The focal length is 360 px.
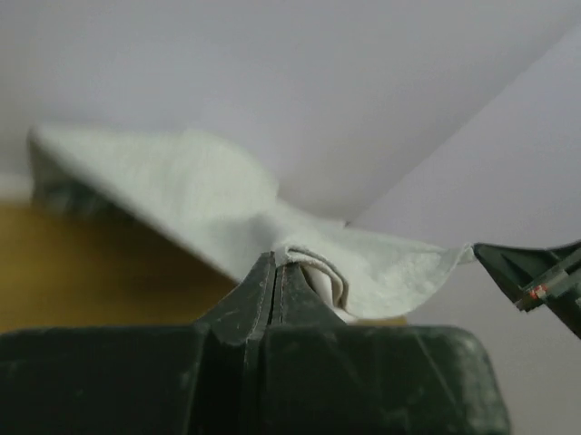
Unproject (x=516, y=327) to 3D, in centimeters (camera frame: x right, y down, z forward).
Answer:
(47.3, 22.2, 74.2)

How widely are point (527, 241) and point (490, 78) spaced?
1.136 ft

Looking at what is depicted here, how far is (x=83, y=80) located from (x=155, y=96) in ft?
0.261

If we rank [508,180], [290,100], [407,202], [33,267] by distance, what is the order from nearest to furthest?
[33,267] < [290,100] < [508,180] < [407,202]

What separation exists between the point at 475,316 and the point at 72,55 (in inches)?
34.05

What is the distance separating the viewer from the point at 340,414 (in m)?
0.029

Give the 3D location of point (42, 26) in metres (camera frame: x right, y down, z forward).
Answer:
(-0.238, -0.186, 0.334)

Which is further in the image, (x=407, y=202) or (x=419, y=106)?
(x=407, y=202)

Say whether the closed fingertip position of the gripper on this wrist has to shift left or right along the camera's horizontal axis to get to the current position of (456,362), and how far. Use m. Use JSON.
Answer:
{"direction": "right", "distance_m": 0.021}

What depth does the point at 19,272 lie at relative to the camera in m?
0.361

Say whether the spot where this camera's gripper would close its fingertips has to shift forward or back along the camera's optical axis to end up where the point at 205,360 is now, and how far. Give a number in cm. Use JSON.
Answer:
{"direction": "back", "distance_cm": 11.0}

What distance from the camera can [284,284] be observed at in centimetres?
10.5

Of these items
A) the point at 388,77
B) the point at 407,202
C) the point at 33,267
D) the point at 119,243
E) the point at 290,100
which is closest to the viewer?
the point at 33,267

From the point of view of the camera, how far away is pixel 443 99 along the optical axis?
0.702 metres

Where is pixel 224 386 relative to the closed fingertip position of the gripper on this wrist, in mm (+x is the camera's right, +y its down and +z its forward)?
(-4, 7, -99)

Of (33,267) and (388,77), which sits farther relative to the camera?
(388,77)

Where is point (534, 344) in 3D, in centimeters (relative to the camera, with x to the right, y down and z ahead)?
(49.6, 25.2, 72.2)

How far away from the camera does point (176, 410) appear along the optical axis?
0.104 feet

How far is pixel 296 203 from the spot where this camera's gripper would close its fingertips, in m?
0.672

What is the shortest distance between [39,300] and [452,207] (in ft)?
2.673

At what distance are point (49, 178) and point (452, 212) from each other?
2.617 feet

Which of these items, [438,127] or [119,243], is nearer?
[119,243]

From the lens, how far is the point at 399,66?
572 millimetres

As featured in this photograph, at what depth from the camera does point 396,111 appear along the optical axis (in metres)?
0.671

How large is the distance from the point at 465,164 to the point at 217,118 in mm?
607

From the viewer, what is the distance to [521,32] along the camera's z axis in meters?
0.624

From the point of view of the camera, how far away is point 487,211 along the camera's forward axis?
0.796m
